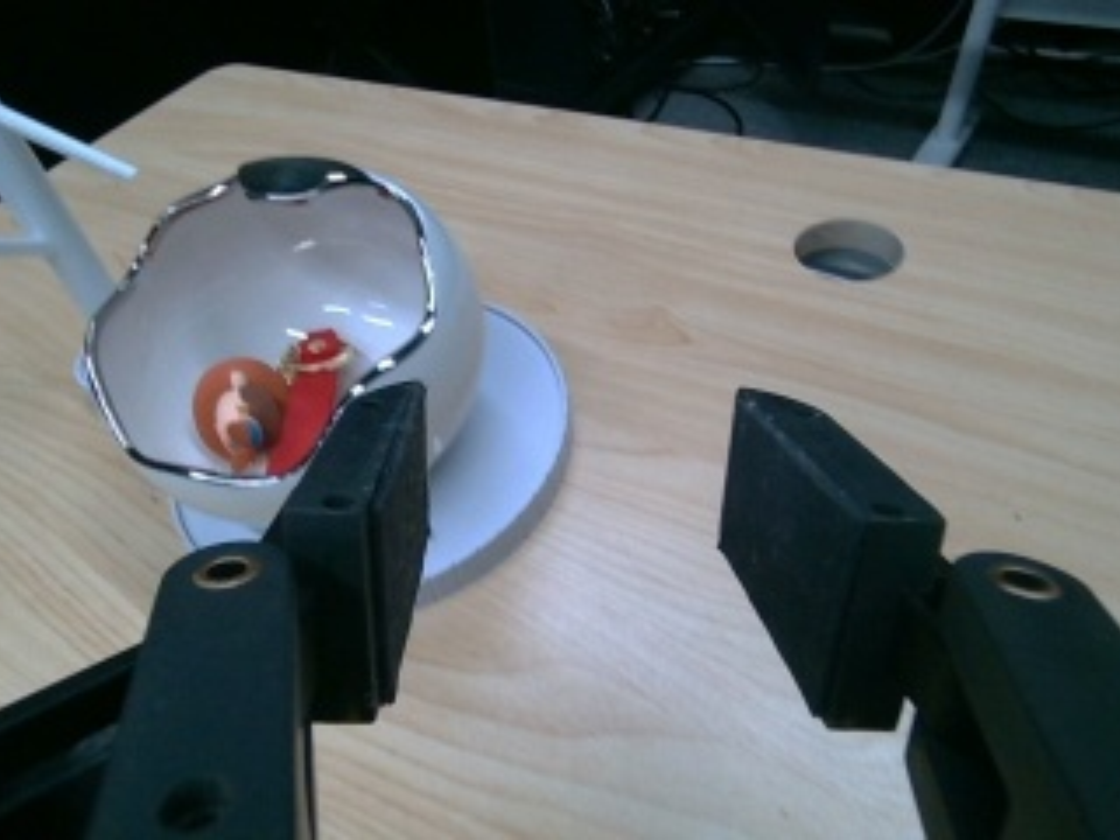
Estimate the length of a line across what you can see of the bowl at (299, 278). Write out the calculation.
Real size ≈ 12.9 cm
Edge pixels: (113, 435), (455, 251)
Size in the image = √((455 − 113)² + (435 − 251)²) = 388 px
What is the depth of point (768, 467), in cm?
9.2
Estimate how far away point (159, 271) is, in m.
0.285
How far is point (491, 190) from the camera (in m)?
0.447
